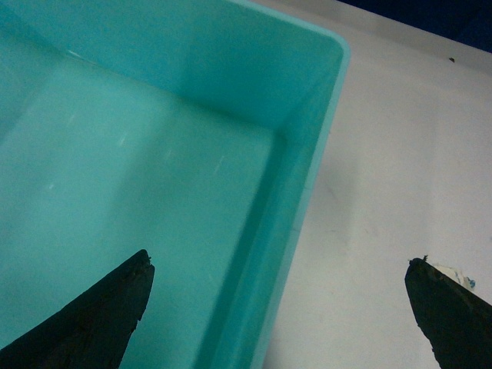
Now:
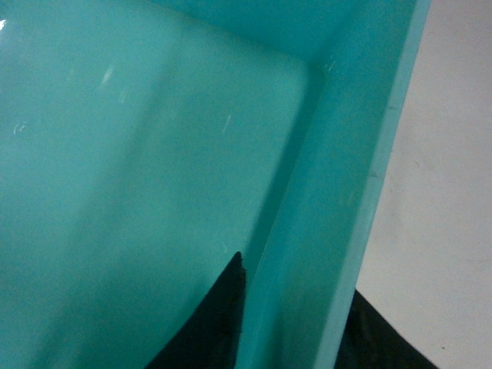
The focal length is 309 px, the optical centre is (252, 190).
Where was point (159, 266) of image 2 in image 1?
[169, 317]
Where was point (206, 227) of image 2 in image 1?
[207, 286]
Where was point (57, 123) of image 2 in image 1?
[91, 199]
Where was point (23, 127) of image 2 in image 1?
[65, 203]
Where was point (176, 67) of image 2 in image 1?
[186, 155]
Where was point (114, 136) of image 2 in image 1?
[136, 211]
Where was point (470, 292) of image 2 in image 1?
[415, 340]
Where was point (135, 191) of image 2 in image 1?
[151, 255]
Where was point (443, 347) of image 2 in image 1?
out of view
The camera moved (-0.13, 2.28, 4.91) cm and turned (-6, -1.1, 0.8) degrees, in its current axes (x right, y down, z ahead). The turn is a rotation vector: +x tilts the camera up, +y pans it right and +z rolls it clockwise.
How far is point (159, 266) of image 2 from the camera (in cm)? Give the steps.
Same point in image 1: (169, 317)
Lens distortion: small
Without the rotation = (169, 317) rotated by (6, 1.1, -0.8) degrees = (180, 281)
Shift in x = 180 − 159 = 21 px
Pixels from centre = 180 − 252 = -72 px
Depth = (focal length × move right − pixels from centre × move ahead) / shift = (309 × (-0.13) − (-72) × 4.91) / 21 = (-40.17 − (-353.52)) / 21 = 313.35 / 21 = 14.9 cm
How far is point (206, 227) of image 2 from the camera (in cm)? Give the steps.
Same point in image 1: (207, 286)
Lens distortion: small
Without the rotation = (207, 286) rotated by (6, 1.1, -0.8) degrees = (215, 252)
Shift in y = 252 − 227 = 25 px
Pixels from centre = 252 − 190 = 62 px
Depth = (focal length × move down − pixels from centre × move ahead) / shift = (309 × 2.28 − 62 × 4.91) / 25 = (704.52 − 304.42) / 25 = 400.1 / 25 = 16.0 cm
